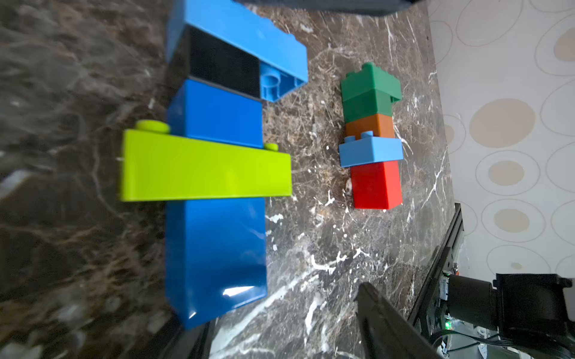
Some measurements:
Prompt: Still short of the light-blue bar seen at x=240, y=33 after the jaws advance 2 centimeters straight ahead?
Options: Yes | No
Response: Yes

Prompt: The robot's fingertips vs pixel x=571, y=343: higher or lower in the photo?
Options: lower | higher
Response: higher

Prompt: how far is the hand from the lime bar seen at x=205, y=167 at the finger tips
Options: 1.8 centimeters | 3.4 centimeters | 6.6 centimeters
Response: 6.6 centimeters

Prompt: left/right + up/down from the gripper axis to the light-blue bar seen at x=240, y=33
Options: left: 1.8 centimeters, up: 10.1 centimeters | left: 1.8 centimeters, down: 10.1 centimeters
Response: left: 1.8 centimeters, up: 10.1 centimeters

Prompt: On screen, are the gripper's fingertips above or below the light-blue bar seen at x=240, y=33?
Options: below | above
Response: below

